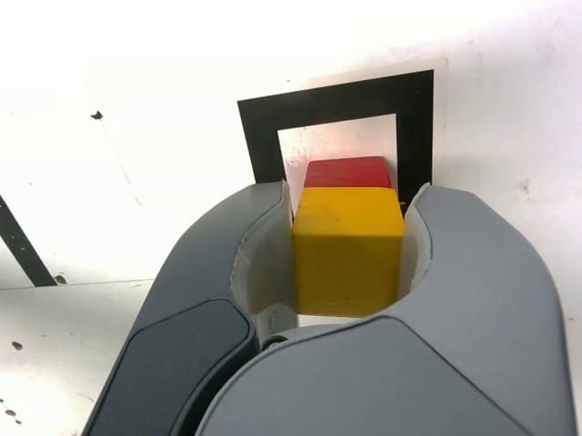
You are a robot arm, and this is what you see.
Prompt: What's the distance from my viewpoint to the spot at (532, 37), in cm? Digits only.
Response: 15.6

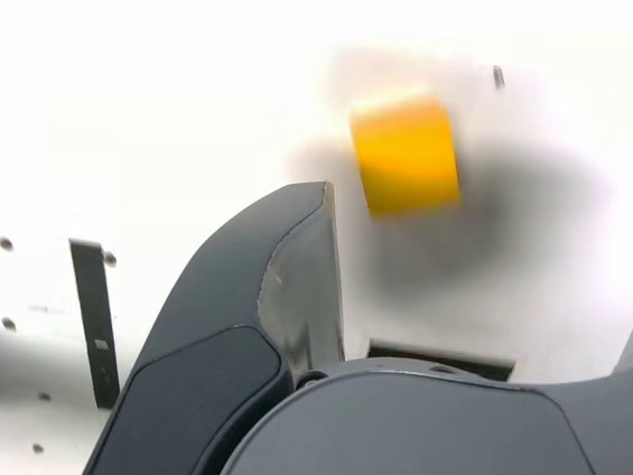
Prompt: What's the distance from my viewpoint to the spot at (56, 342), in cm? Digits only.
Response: 30.6

